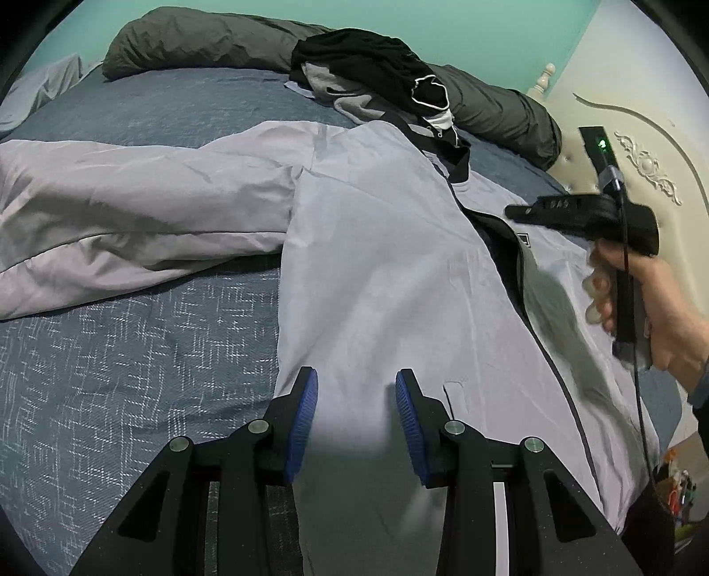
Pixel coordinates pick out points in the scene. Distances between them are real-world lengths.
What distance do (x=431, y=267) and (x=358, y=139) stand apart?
17.1 centimetres

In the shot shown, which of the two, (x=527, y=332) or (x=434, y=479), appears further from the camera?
(x=527, y=332)

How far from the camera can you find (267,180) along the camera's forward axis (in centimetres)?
16.0

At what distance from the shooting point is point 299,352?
0.132 m

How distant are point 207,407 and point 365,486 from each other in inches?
3.44

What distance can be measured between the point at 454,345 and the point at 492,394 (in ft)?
0.153

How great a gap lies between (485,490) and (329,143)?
288mm

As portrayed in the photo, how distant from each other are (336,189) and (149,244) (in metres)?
0.138

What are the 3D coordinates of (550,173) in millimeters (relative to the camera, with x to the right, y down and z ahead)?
(847, -555, 863)

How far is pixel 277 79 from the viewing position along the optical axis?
1.599ft

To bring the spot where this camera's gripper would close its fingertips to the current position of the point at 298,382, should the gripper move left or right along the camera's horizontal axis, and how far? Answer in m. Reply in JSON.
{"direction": "left", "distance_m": 0.022}

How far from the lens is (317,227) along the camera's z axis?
0.552ft

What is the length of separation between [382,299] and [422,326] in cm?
3.1

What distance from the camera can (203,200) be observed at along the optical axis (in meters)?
0.133

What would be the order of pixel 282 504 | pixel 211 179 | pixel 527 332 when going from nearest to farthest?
pixel 282 504 < pixel 211 179 < pixel 527 332

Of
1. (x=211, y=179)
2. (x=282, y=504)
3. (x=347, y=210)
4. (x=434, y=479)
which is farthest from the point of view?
(x=347, y=210)

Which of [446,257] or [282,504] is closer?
[282,504]

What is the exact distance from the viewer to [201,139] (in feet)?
0.807

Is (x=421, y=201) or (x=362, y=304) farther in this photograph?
(x=421, y=201)

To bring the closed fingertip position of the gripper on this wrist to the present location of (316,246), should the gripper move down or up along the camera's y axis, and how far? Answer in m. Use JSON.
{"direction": "up", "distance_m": 0.068}

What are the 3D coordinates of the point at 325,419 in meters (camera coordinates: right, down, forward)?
(-0.014, 0.056, 0.120)

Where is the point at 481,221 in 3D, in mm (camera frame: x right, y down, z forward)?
(165, -106, 322)

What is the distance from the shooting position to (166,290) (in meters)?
0.142

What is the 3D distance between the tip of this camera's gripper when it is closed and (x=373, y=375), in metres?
0.013

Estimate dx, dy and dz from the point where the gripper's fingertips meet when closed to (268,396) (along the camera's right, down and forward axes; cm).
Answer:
(-4.5, 1.5, 0.2)

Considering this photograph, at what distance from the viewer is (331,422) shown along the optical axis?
0.120m

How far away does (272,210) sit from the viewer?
164 millimetres
